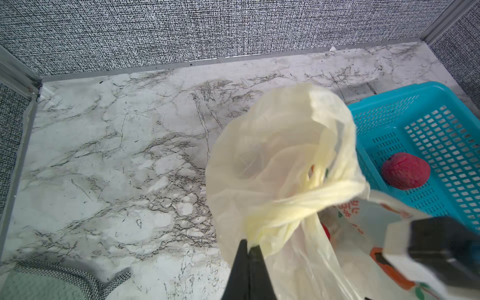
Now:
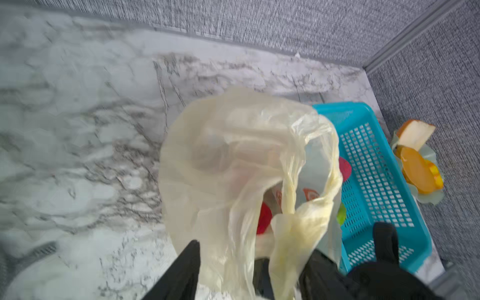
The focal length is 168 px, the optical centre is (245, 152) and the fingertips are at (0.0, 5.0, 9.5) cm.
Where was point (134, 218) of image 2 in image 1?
[189, 243]
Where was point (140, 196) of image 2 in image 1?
[192, 221]
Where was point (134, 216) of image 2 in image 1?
[188, 242]
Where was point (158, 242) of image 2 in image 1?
[212, 267]
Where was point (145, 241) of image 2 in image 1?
[201, 266]
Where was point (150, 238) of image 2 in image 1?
[205, 263]
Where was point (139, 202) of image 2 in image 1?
[192, 227]
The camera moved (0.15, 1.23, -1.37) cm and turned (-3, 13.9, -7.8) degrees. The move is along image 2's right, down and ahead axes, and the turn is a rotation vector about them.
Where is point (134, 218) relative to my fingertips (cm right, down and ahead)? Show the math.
Same point in image 1: (189, 243)
Lens distortion: small, but non-square pixels can throw off triangulation
Estimated depth ≈ 27.9 cm
Right of the camera ≈ -18.5 cm
Down from the camera ≈ 10.3 cm
From the fingertips = (right, down, depth) − fingertips = (-18.5, 10.3, 27.9) − (0.0, 5.0, 9.5) = (-18.5, 5.3, 18.4) cm
Between the fingers? no
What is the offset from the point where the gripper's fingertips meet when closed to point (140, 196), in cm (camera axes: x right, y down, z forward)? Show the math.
Same point in image 1: (192, 221)
Lens distortion: small, but non-square pixels can throw off triangulation
Estimated depth ≈ 29.1 cm
Right of the camera ≈ -18.2 cm
Down from the camera ≈ 7.1 cm
From the fingertips = (right, down, depth) − fingertips = (-18.2, 7.1, 29.1) − (0.0, 5.0, 9.5) = (-18.2, 2.1, 19.6) cm
Between the fingers? no
